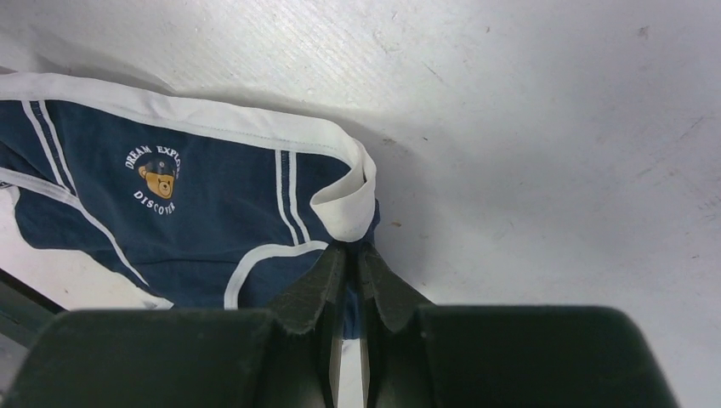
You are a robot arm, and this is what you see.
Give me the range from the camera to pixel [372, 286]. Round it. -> about 9 cm
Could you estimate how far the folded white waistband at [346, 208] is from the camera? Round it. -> about 14 cm
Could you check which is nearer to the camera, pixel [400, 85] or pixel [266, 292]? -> pixel [400, 85]
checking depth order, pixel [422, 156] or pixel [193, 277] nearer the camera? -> pixel [422, 156]
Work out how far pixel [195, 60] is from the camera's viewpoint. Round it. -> about 17 cm
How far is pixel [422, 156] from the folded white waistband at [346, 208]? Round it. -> about 5 cm
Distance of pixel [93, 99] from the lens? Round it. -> about 18 cm
